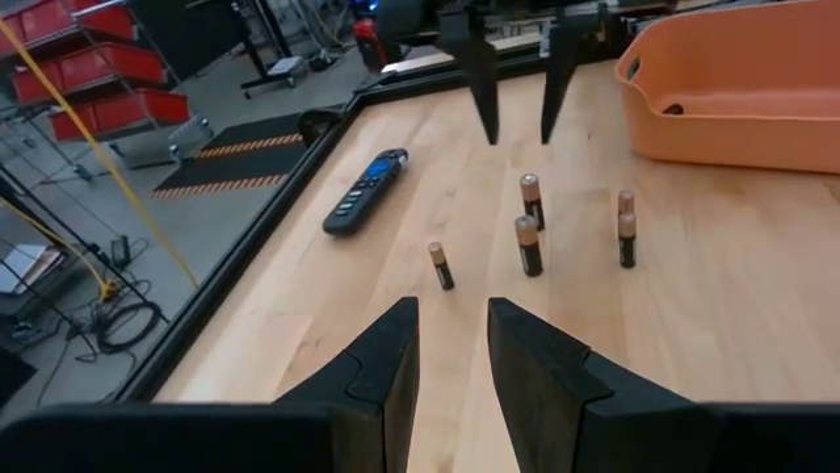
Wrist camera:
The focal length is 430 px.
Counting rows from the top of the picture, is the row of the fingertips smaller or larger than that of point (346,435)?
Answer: The row number is smaller for the fingertips.
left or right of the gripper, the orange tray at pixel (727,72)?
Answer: I'd say right.
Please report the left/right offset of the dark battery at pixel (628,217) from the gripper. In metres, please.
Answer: Close to 0.120 m to the right.
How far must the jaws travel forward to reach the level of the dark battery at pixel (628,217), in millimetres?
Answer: About 163 mm.
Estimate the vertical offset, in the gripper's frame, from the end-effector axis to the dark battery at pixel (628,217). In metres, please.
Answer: The TCP, moving up or down in the gripper frame to center on the dark battery at pixel (628,217), needs to go 0.023 m down.
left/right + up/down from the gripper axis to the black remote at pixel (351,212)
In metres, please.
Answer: You'd move 0.082 m to the left and 0.061 m down.
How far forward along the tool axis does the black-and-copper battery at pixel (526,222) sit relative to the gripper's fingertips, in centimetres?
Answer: It's 18.1 cm.
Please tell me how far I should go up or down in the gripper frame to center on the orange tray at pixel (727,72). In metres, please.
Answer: The gripper's vertical error to the orange tray at pixel (727,72), expressed in its own frame, is 0.069 m up.
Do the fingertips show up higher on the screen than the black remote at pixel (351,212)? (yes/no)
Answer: No.
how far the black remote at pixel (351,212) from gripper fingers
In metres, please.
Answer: 0.323 m in a straight line.
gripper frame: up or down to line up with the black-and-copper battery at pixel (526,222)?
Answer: Go down.
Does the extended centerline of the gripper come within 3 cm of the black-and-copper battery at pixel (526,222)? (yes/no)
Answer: No.
